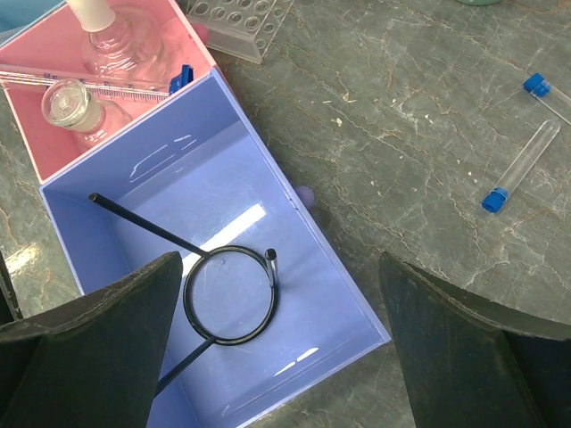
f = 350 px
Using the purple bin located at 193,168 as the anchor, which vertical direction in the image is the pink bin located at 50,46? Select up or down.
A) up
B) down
A) up
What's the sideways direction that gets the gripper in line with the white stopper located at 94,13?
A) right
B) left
B) left
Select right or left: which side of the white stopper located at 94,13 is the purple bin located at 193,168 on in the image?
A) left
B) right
B) right
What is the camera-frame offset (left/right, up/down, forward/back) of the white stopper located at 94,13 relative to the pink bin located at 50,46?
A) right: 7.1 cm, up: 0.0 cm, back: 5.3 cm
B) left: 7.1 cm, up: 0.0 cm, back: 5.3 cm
A) right: 7.1 cm, up: 0.0 cm, back: 5.3 cm
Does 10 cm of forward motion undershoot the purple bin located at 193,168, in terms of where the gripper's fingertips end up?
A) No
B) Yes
B) Yes
